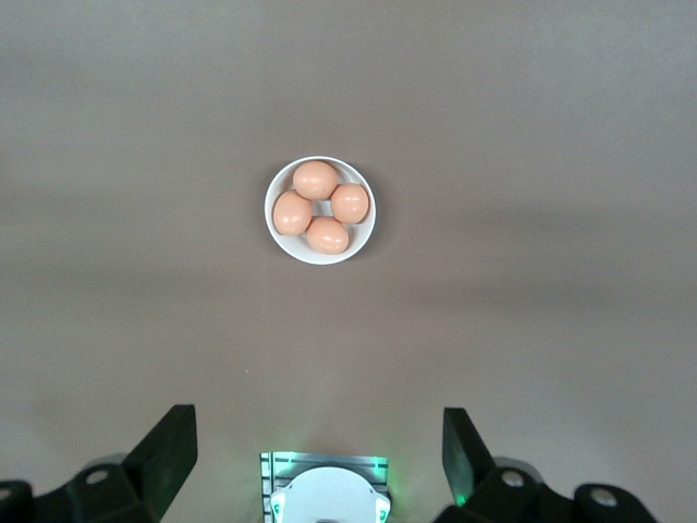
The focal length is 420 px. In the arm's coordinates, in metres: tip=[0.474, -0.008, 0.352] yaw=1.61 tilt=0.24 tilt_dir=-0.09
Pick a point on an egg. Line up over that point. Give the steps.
Egg: at (316, 179)
Where the gripper would land: (346, 219)
Gap right in the image ≈ -0.030 m
Gap up in the image ≈ 0.044 m
Image right, in the arm's axes = (cos(yaw), sin(yaw)) = (cos(1.61), sin(1.61)) = (-0.039, 0.999)
Image up, in the arm's axes = (-sin(yaw), cos(yaw)) = (-0.999, -0.039)
Move = gap right × image right + gap up × image up = -0.030 × (-0.039, 0.999) + 0.044 × (-0.999, -0.039) = (-0.043, -0.032) m
New position = tip + move = (0.474, -0.008) + (-0.043, -0.032) = (0.431, -0.040) m
Distance to move = √((-0.043)² + (-0.032)²) = 0.054 m
Lined up before the move (within 0.02 m)? 0.054 ≥ 0.02, so no
